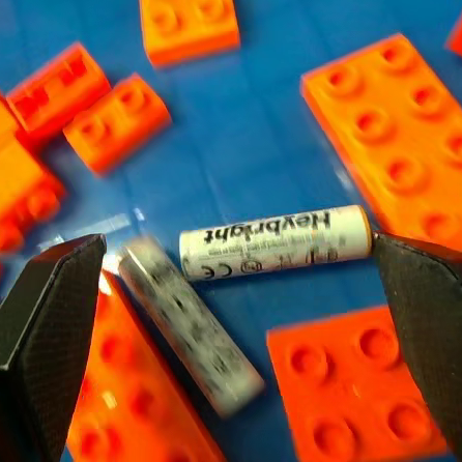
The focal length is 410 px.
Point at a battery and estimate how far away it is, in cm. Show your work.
Position in the image: (228, 379)
Opposite edges: (126, 245), (245, 403)
Apparent size = sqrt((245 - 126)^2 + (403 - 245)^2) = 198 px
Actual size: about 5.1 cm
Depth = focal length * actual size / apparent size = 410 * 5.1 / 198 = 10.6 cm
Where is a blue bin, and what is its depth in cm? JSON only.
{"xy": [244, 153], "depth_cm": 12.8}
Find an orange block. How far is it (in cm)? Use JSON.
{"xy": [435, 184], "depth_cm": 10.3}
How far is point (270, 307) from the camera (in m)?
0.11
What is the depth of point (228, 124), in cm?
13.3
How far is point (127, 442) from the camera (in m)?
0.10
